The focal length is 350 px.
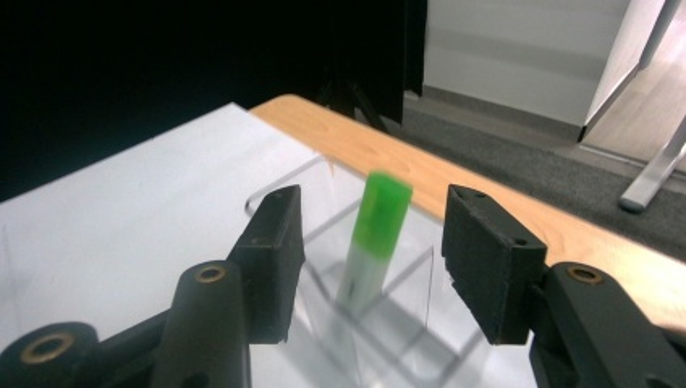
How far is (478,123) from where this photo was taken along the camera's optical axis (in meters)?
1.631

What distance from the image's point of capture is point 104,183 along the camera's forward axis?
399mm

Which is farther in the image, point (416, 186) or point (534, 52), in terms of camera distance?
point (534, 52)

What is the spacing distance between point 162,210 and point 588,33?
148.8 centimetres

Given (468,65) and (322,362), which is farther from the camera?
(468,65)

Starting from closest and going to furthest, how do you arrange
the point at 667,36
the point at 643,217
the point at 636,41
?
1. the point at 643,217
2. the point at 636,41
3. the point at 667,36

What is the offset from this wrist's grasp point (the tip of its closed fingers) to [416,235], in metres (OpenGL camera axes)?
(0.055, -0.029, -0.191)

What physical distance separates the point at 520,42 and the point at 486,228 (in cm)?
161.6

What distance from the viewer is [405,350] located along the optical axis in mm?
222

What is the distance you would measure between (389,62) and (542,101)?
0.706m

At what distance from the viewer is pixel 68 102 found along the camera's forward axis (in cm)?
72.3

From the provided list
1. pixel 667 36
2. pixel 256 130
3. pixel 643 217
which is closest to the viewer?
pixel 256 130

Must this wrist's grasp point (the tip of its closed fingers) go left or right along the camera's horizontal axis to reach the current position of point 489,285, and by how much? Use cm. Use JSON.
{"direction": "right", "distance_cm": 2.4}

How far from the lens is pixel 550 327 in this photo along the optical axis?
67 mm

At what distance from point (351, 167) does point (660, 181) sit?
1.300 m

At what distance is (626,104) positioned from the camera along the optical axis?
5.388 ft

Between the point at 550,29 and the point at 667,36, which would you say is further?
the point at 667,36

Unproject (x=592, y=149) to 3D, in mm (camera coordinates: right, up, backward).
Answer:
(1012, 178, -1409)

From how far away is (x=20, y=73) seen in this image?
65.4 centimetres

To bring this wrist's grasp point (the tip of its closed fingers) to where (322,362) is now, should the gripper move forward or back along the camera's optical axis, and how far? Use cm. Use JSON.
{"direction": "forward", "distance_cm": 10.9}

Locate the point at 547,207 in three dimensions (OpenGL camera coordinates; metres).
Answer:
(0.193, -0.013, -0.329)

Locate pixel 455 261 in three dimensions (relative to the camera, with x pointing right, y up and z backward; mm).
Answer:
(31, -18, -96)

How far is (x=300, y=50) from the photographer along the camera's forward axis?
114.7cm

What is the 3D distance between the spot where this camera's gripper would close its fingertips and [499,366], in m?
0.161

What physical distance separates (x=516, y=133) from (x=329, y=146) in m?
1.371

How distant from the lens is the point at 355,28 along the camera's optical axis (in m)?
1.218

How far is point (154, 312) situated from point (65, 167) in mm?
701
